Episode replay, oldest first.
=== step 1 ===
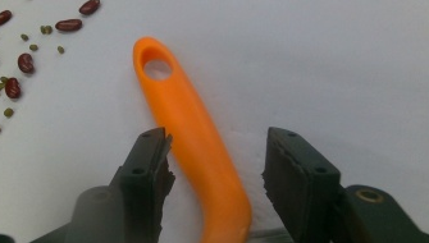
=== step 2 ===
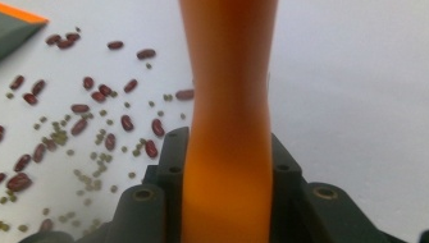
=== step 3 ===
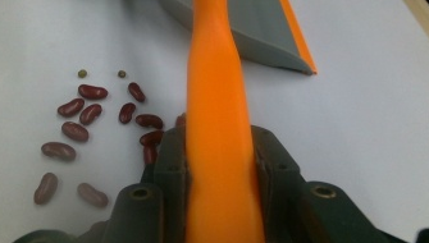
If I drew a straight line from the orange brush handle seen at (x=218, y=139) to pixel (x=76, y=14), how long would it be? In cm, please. 16.7
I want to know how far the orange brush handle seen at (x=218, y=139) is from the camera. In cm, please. 8.5
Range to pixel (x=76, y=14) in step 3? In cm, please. 19.2
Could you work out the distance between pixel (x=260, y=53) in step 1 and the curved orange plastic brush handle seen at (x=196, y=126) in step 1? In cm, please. 7.5
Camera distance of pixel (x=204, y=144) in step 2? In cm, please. 7.9
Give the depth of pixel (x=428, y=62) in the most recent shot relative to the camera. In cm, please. 29.5
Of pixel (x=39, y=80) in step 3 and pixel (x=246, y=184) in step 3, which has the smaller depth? pixel (x=246, y=184) in step 3
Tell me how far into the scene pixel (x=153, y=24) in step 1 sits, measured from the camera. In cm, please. 17.9
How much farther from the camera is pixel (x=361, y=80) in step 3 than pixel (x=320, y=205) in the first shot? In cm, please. 17.6
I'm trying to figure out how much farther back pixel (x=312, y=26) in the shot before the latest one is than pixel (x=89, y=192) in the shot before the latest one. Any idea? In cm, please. 6.4
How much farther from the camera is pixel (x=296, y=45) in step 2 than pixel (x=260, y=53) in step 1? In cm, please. 8.5
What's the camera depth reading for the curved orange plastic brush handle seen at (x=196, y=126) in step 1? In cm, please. 11.4
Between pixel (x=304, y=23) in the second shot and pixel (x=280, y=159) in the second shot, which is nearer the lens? pixel (x=280, y=159) in the second shot
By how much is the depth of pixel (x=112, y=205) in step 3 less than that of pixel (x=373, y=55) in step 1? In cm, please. 3.4
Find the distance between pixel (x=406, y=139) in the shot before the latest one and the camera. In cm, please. 20.0
